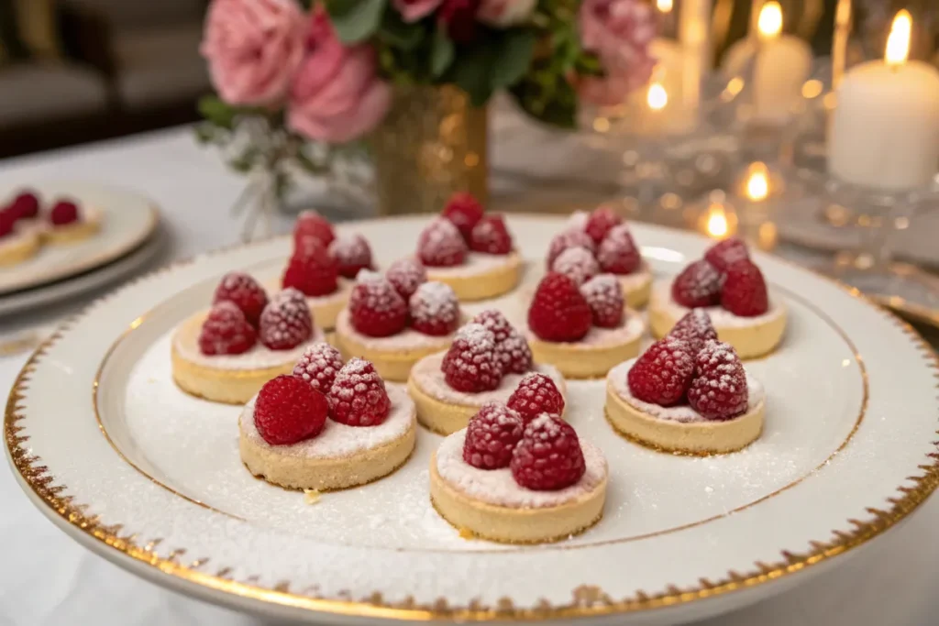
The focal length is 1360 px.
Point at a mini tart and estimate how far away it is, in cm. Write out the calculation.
Pixel: (513, 500)
Edge pixels: (430, 489), (601, 508)
Size in the image = √((601 − 430)² + (508 − 489)²) = 172 px
True size ≈ 5.1 cm
Depth = focal length × true size / size in the image = 1360 × 5.1 / 172 = 40.3 cm
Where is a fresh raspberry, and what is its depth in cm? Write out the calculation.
Pixel: (718, 383)
Edge pixels: (716, 342), (720, 419)
Size in the image = √((720 − 716)² + (419 − 342)²) = 77 px
True size ≈ 2.5 cm
Depth = focal length × true size / size in the image = 1360 × 2.5 / 77 = 44.2 cm
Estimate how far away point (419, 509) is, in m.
0.420
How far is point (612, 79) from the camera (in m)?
0.607
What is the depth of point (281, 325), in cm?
48.3
